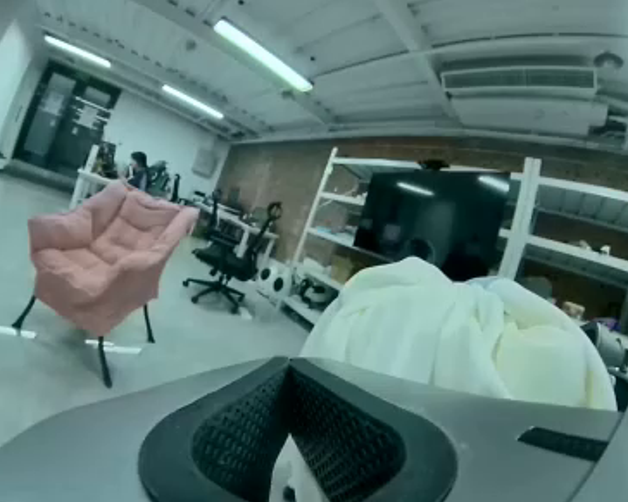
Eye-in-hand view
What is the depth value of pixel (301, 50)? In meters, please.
About 2.50 metres.
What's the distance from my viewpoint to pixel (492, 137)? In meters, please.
About 2.31 metres.
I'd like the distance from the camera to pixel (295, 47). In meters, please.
About 2.45 metres.
